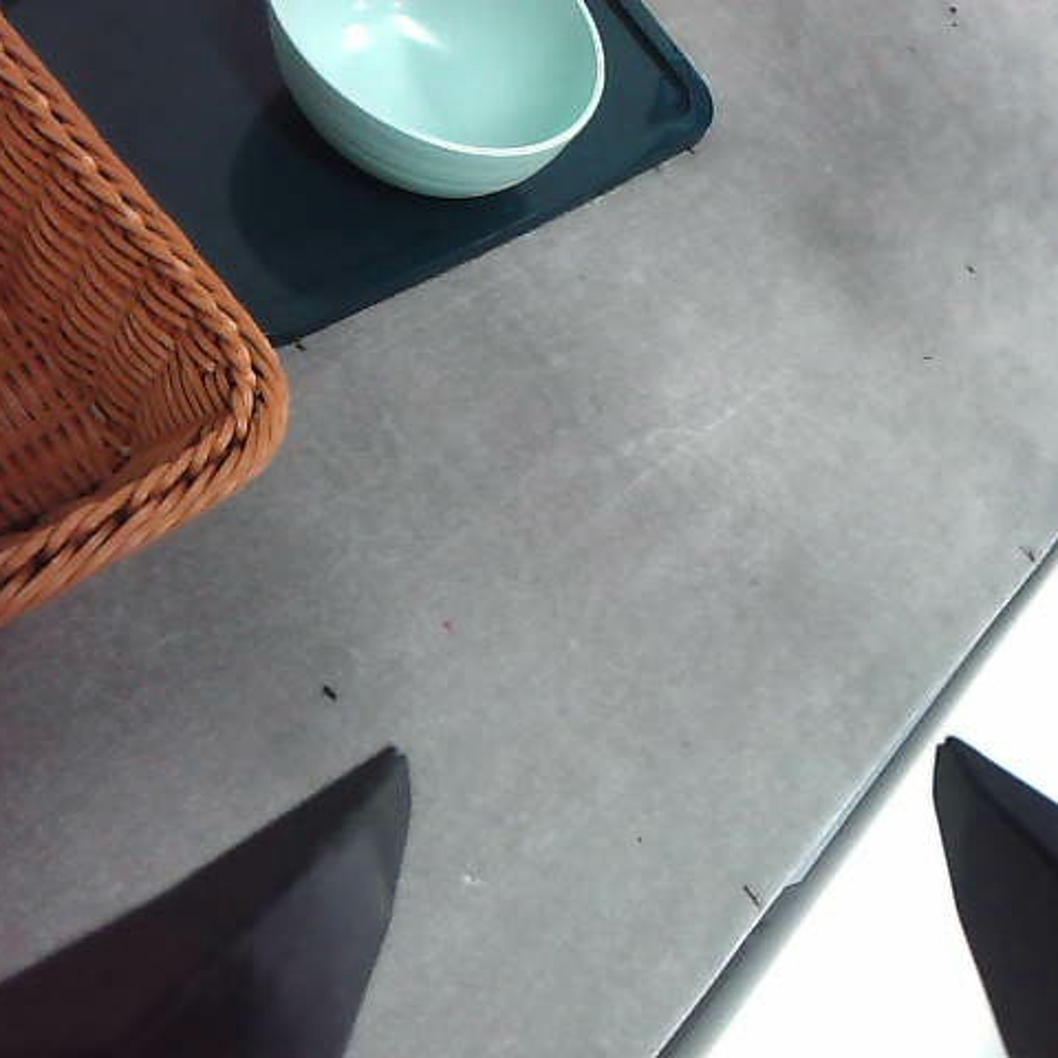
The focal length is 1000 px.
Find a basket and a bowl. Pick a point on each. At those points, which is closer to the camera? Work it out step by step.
Basket: at (84, 397), depth ~ 30.2 cm
Bowl: at (441, 91), depth ~ 41.4 cm
Depths: 30.2 < 41.4
Closer to the camera: basket
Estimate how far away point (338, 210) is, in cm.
37.3
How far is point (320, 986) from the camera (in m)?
0.10
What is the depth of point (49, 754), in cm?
27.4
